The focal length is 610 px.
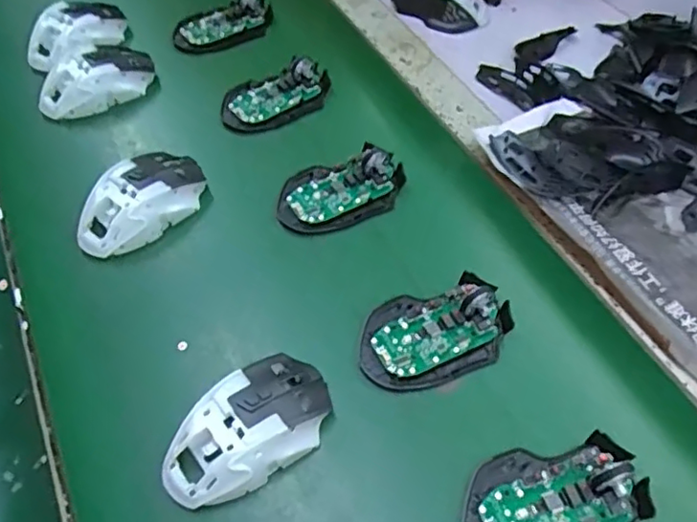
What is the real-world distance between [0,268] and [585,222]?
0.487 meters

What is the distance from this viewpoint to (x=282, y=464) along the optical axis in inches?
15.48

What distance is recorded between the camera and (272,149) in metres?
0.575

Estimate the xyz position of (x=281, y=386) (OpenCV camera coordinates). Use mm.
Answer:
(-45, 83, 406)

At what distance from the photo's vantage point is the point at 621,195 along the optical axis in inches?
20.86

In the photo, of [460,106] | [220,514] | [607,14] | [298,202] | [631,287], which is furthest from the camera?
[607,14]

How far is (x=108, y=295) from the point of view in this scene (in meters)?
0.498

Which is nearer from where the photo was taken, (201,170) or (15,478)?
(15,478)

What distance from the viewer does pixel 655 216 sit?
522 millimetres

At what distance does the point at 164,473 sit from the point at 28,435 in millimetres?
100

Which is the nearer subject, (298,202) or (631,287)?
(631,287)

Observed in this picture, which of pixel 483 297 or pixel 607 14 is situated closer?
pixel 483 297

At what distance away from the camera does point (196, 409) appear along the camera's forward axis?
1.283 feet

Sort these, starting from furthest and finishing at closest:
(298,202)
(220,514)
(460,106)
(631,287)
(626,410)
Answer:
(460,106) → (298,202) → (631,287) → (626,410) → (220,514)

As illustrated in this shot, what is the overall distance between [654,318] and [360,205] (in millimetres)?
246

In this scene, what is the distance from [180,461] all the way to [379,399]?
13.7 centimetres

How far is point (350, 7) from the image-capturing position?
724 mm

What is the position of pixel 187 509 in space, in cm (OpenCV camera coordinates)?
(-10.0, 15.4, 38.1)

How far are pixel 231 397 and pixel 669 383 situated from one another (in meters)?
0.306

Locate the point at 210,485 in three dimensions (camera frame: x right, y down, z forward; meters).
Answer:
(-0.085, 0.138, 0.376)

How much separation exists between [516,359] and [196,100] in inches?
16.23

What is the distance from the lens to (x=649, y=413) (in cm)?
42.2

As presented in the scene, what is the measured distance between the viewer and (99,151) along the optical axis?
0.587 m
